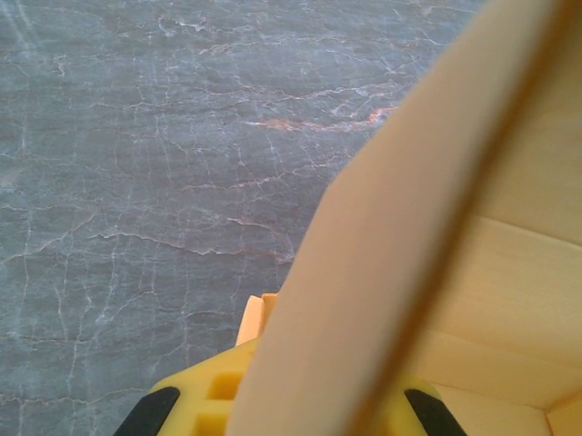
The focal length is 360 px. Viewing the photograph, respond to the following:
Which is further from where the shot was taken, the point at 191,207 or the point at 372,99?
the point at 372,99

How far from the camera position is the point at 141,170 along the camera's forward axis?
8.18 inches

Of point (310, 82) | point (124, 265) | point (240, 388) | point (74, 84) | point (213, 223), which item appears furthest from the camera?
point (310, 82)

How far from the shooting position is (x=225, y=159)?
8.77 inches

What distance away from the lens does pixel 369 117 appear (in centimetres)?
26.9

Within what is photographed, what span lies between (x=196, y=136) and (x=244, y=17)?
0.500ft

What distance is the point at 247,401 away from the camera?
0.061 m

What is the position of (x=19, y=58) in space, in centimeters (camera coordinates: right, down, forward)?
(-18.1, -10.9, 24.0)

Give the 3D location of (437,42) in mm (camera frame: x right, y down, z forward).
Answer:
(149, -174, 350)

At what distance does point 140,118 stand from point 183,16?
127mm

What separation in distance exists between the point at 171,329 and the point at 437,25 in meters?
0.387

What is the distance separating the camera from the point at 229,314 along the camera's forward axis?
0.563 ft

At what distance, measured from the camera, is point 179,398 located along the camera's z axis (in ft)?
0.200

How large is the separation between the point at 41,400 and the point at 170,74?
0.694ft

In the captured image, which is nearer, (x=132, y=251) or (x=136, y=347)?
(x=136, y=347)

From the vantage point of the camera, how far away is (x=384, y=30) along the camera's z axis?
1.129ft

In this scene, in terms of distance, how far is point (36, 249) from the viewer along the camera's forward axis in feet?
0.566

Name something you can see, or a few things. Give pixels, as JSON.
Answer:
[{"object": "panel", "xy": [391, 228]}]
